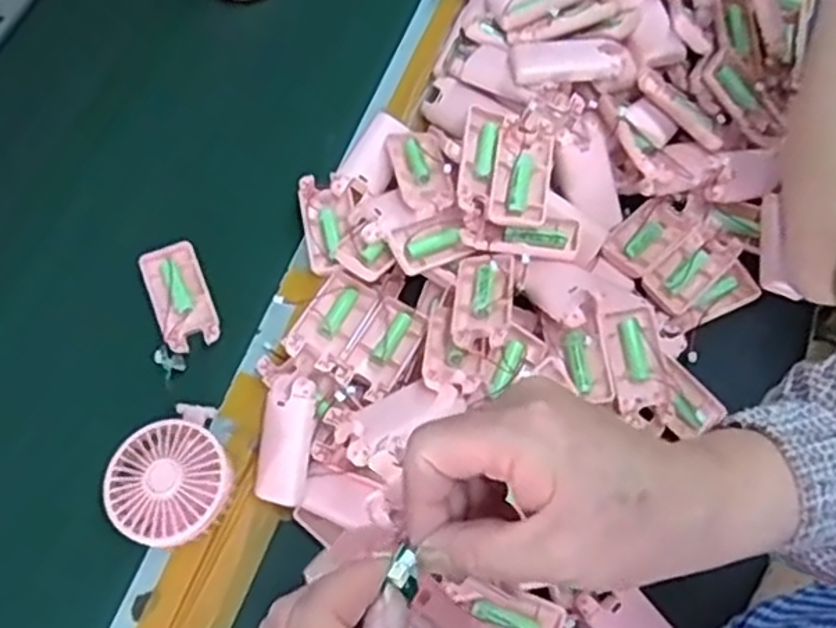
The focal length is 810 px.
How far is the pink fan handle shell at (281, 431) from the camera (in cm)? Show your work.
Edge pixels: (297, 374), (276, 505)
Physical size: about 9.9 cm
Size in the image = sqrt((297 - 276)^2 + (505 - 374)^2) = 133 px
Distance from the camera = focal length * physical size / size in the image = 810 * 9.9 / 133 = 60.3 cm
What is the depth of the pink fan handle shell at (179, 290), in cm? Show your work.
Edge pixels: (153, 250), (188, 352)
Physical size: about 9.0 cm
Size in the image = sqrt((188 - 153)^2 + (352 - 250)^2) = 108 px
Distance from the camera = focal length * physical size / size in the image = 810 * 9.0 / 108 = 67.5 cm
